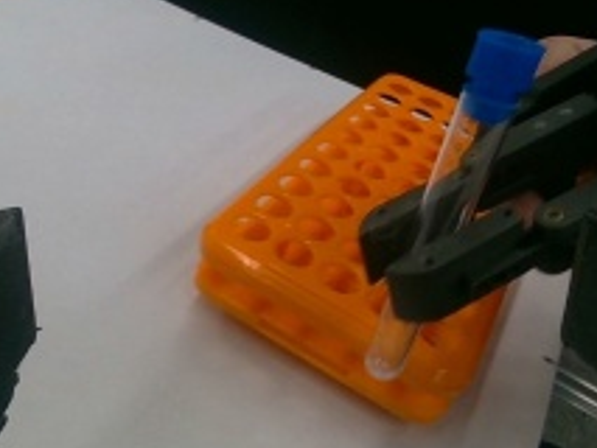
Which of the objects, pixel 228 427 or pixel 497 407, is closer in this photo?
pixel 228 427

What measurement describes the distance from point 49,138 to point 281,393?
21.8 cm

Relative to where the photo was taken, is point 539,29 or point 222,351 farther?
point 539,29

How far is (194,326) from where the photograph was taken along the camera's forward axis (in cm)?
28.3

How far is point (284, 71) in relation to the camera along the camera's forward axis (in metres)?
0.51

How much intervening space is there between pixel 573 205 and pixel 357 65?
99.9cm

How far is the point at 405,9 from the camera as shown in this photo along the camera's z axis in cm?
104.4

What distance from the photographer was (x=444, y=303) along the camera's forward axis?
171 mm

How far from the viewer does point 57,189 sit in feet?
1.08

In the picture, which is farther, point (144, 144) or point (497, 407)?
point (144, 144)

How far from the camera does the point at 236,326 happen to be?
28.9cm

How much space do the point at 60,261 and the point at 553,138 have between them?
0.22m

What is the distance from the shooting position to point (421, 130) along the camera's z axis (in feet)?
1.27

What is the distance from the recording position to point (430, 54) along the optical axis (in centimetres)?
105.0

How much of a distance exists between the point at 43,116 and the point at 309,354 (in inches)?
9.54

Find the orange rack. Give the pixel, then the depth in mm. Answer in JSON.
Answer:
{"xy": [301, 239], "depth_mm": 275}

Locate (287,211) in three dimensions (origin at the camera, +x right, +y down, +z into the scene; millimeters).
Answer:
(-6, -6, 292)

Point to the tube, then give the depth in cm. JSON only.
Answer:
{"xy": [452, 172], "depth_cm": 16.7}

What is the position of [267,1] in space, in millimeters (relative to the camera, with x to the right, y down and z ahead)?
(-64, -436, 1191)
